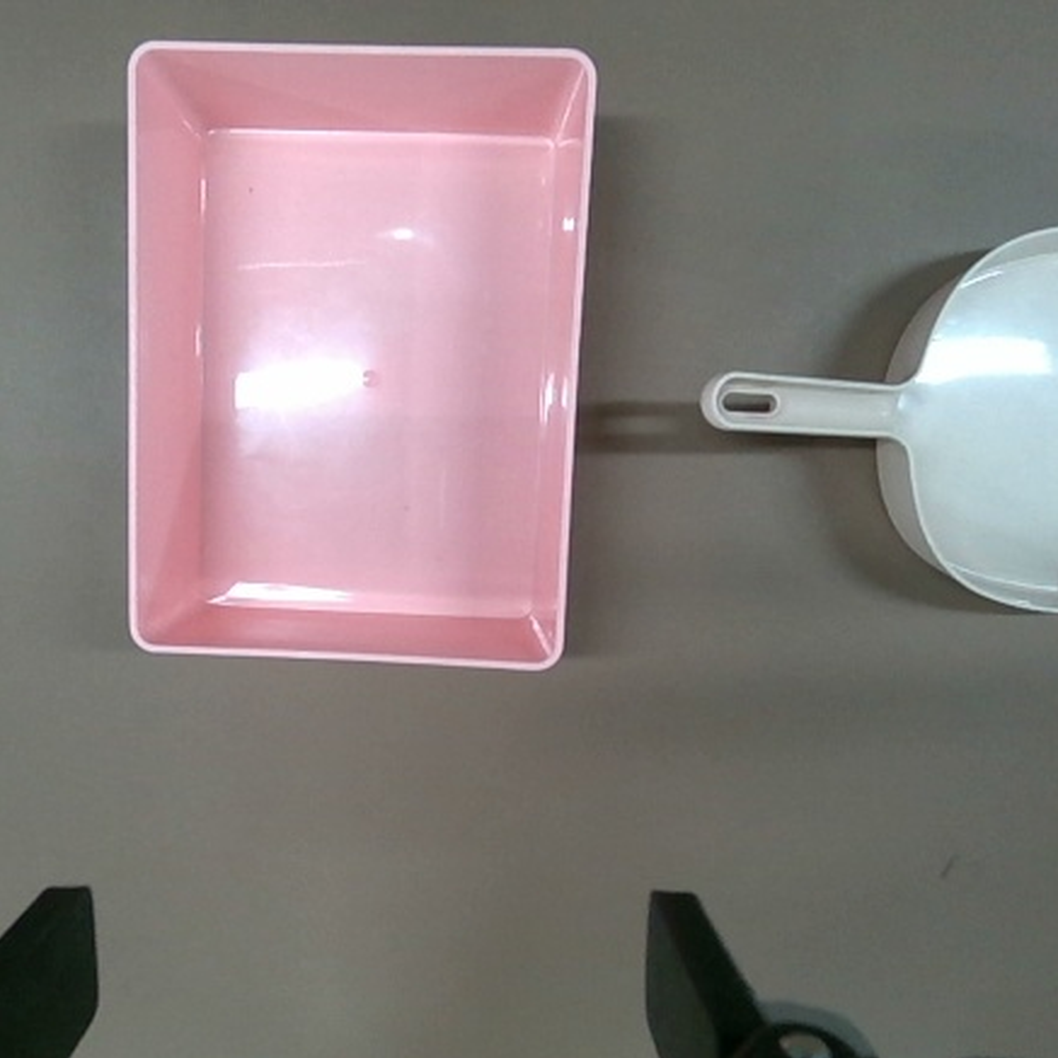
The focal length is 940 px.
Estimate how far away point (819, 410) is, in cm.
52.9
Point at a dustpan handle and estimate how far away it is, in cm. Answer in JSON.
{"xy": [744, 400], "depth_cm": 54.2}
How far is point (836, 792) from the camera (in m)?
0.62
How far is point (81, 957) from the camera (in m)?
0.15
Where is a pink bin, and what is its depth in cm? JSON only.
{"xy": [357, 219], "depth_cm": 58.4}
